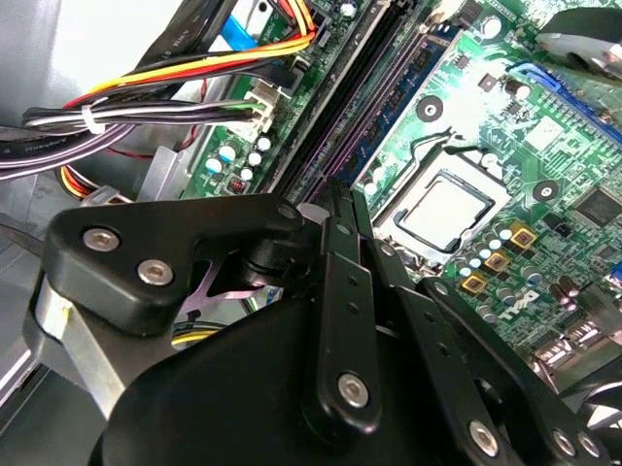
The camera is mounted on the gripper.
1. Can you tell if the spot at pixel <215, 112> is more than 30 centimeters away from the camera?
No
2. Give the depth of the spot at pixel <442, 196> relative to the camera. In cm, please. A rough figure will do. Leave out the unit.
19
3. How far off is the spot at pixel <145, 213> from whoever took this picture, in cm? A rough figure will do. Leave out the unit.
9
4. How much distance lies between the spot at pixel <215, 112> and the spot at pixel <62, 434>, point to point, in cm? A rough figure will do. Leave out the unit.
19
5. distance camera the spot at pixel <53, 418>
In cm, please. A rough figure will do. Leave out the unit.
21
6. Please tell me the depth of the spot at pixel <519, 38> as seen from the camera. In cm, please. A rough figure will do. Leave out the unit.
16
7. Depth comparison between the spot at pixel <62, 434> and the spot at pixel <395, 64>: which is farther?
spot at pixel <62, 434>
